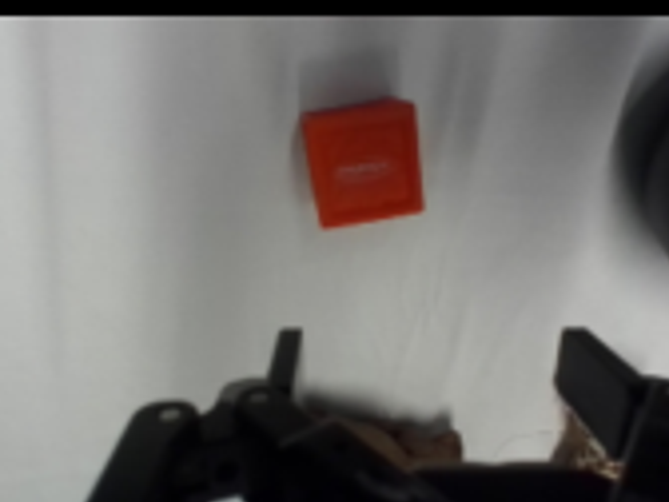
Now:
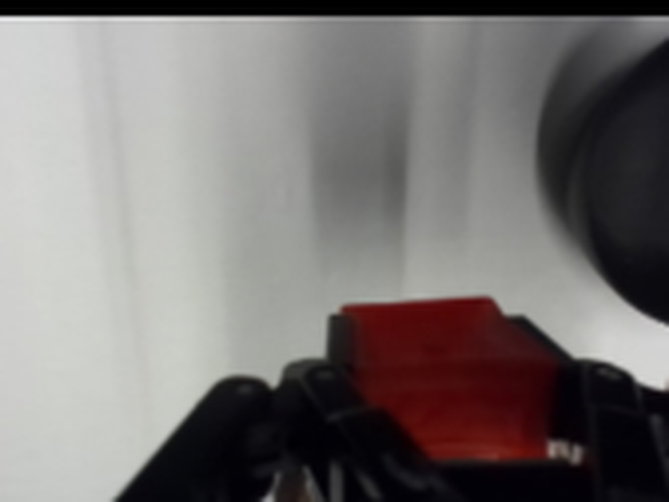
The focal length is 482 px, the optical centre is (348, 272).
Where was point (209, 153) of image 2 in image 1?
[275, 52]
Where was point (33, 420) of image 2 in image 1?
[32, 329]
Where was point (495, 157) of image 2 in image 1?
[583, 110]
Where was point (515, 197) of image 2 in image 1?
[593, 157]
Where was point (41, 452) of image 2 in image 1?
[38, 363]
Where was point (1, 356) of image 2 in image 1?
[1, 254]
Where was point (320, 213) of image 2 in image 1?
hidden
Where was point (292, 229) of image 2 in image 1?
hidden
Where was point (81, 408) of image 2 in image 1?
[88, 322]
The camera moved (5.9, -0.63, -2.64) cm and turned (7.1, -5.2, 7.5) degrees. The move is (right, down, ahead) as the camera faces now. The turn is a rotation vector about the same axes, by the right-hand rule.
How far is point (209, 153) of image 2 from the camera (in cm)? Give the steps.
Match in image 1: (275, 52)
Lens distortion: small
Corrected for the turn = (275, 52) rotated by (-7.1, 5.2, -7.5) degrees = (299, 130)
Parallax in x = 299 - 209 = 90 px
Pixels from centre = 299 - 348 = -49 px
Depth = (focal length * move right - pixels from centre * move ahead) / parallax = (482 * 5.9 - (-49) * (-2.64)) / 90 = (2843.8 - 129.36) / 90 = 2714.44 / 90 = 30.2 cm
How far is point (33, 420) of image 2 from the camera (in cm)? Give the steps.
Match in image 1: (32, 329)
Lens distortion: small
Corrected for the turn = (32, 329) rotated by (-7.1, 5.2, -7.5) degrees = (97, 423)
Parallax in x = 97 - 33 = 64 px
Pixels from centre = 97 - 348 = -251 px
Depth = (focal length * move right - pixels from centre * move ahead) / parallax = (482 * 5.9 - (-251) * (-2.64)) / 64 = (2843.8 - 662.64) / 64 = 2181.16 / 64 = 34.1 cm
